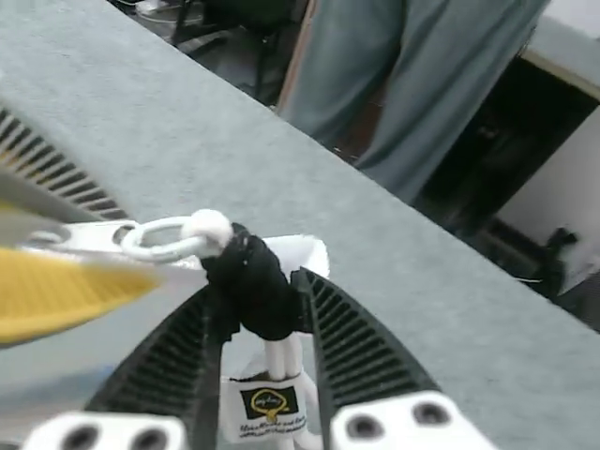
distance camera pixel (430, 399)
7.9cm

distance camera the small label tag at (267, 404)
15.2cm

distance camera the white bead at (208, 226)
12.0cm

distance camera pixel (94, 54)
54.8cm

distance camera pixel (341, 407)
8.3cm

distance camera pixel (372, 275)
44.3cm

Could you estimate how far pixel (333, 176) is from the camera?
53.5cm

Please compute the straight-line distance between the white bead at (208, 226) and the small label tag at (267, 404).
7.3cm

